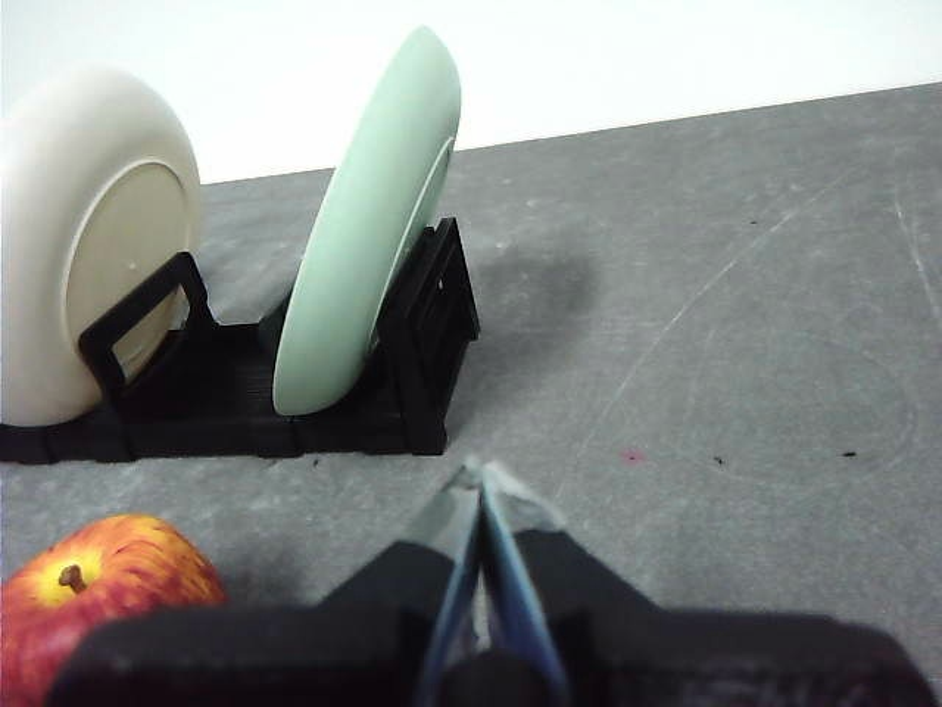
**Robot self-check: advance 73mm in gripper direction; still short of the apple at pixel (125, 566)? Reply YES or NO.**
NO

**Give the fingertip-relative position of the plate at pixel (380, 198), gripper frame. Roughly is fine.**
Left 38mm; up 36mm; forward 139mm

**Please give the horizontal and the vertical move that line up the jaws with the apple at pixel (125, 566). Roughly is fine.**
Left 112mm; down 67mm

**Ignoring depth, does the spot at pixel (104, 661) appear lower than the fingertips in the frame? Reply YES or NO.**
YES

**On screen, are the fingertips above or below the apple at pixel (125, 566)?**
Above

